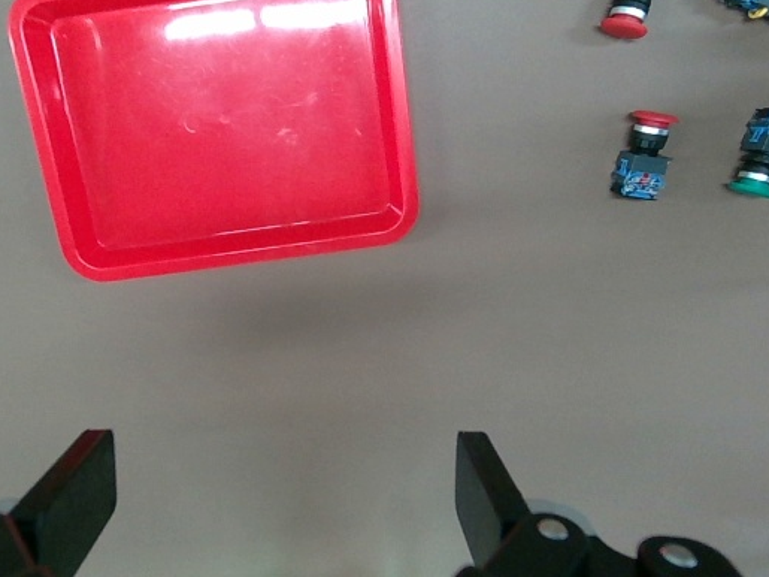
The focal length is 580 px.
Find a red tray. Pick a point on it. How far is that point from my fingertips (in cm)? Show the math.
Where the fingertips would meet: at (287, 443), depth ≈ 16.4 cm
Red tray: at (215, 106), depth ≈ 52.6 cm
Ahead = object depth - fingertip depth = 52.6 - 16.4 = 36.2 cm
Right of the fingertips ≈ -8.8 cm
Down from the fingertips ≈ -16.9 cm
Distance = √(ahead² + right² + down²) = √(36.2² + (-8.8)² + (-16.9)²) = 40.9 cm
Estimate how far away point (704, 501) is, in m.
0.622
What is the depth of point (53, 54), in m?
0.510
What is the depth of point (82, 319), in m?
0.574
